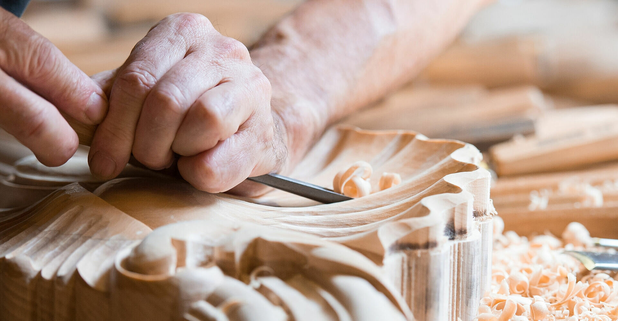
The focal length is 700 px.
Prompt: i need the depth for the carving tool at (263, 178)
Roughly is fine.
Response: About 0.38 meters from the camera.

